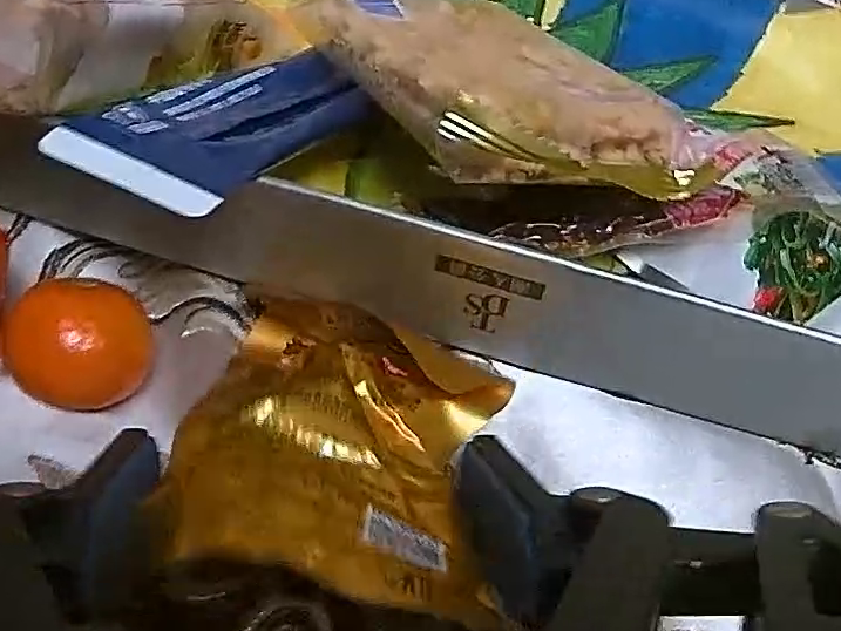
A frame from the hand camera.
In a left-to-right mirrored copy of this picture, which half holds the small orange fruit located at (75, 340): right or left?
right

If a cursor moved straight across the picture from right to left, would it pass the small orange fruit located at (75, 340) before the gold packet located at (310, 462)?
no

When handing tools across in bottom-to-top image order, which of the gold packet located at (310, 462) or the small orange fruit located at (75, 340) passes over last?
the small orange fruit

